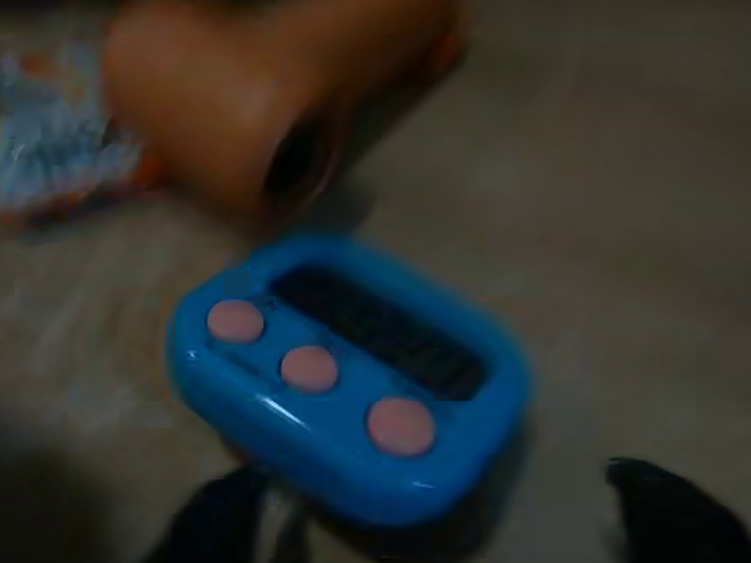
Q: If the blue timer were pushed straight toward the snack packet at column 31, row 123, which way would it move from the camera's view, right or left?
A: Left
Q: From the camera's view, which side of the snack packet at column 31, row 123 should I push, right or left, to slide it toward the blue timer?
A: Left
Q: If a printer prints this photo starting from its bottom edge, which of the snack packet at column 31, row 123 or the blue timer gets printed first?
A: The blue timer
